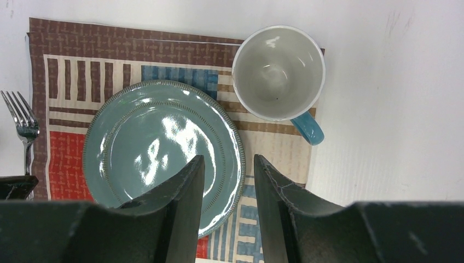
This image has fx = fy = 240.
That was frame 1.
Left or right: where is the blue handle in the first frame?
Right.
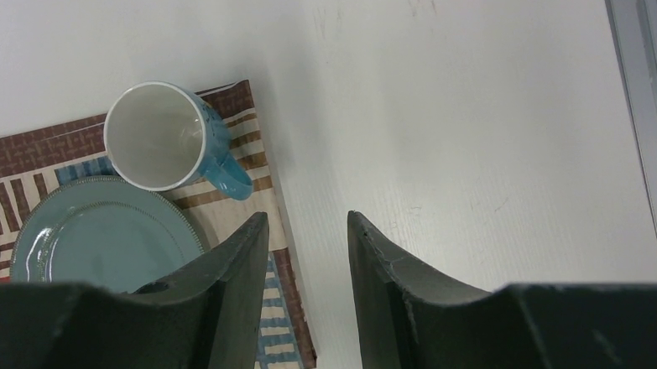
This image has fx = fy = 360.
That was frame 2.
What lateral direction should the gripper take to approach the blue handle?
Left.
